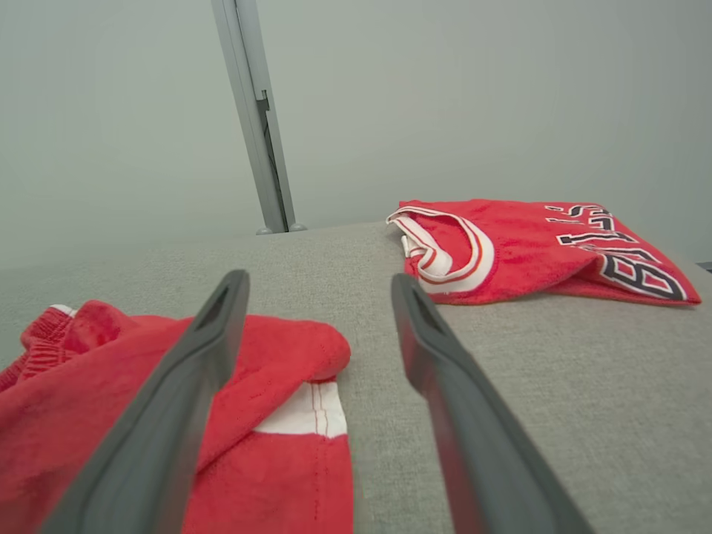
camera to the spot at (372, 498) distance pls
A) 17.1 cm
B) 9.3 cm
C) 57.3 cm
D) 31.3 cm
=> A
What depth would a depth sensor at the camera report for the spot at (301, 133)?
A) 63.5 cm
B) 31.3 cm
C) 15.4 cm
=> A
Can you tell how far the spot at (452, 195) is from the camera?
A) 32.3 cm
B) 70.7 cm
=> B
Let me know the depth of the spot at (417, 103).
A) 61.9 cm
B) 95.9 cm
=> A
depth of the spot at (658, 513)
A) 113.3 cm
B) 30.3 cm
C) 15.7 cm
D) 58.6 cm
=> C
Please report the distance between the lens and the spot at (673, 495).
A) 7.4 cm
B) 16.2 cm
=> B
